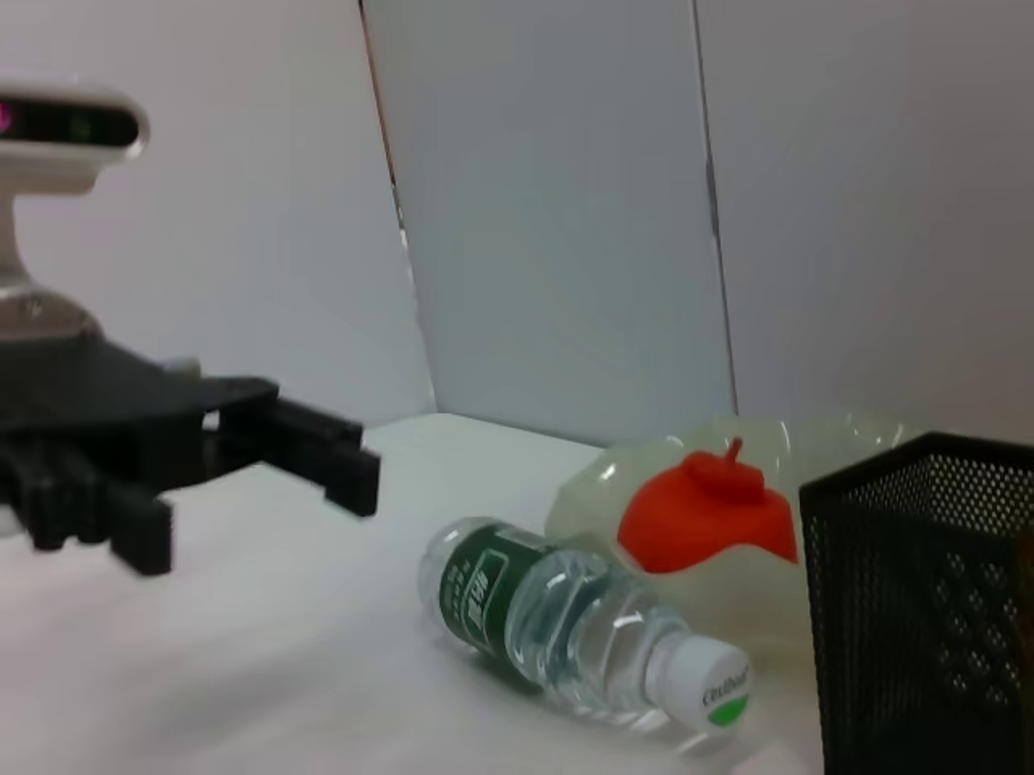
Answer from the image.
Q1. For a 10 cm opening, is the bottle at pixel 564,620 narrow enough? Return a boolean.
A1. true

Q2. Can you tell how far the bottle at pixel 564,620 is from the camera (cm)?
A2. 38.6 cm

